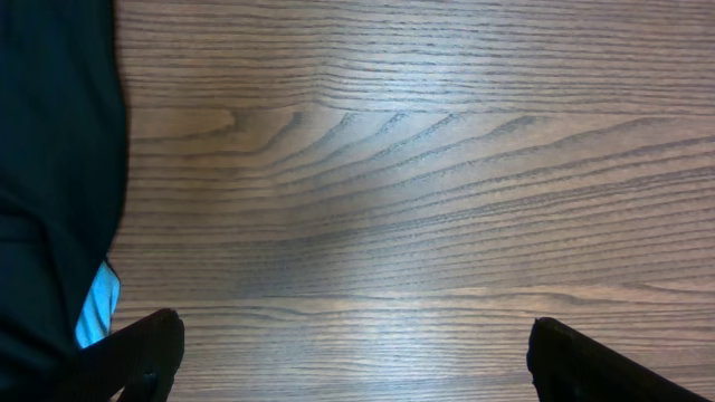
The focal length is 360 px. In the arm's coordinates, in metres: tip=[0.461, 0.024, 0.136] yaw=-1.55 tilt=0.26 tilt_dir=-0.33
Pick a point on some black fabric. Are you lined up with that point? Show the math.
Black fabric: pixel (63, 121)
Going straight down, the gripper lands at: (336, 208)
Gap right in the picture ≈ -0.148 m
Gap up in the picture ≈ 0.053 m
Picture right, in the arm's axes = (cos(yaw), sin(yaw)) = (cos(-1.55), sin(-1.55)) = (0.021, -1.000)
Picture up, in the arm's axes = (-sin(yaw), cos(yaw)) = (1.000, 0.021)
Move = gap right × picture right + gap up × picture up = -0.148 × (0.021, -1.000) + 0.053 × (1.000, 0.021) = (0.050, 0.149) m
New position = tip + move = (0.461, 0.024) + (0.050, 0.149) = (0.511, 0.173) m
Length of the move = √(0.050² + 0.149²) = 0.157 m
Lined up (within 0.02 m)? 0.157 ≥ 0.02, so no
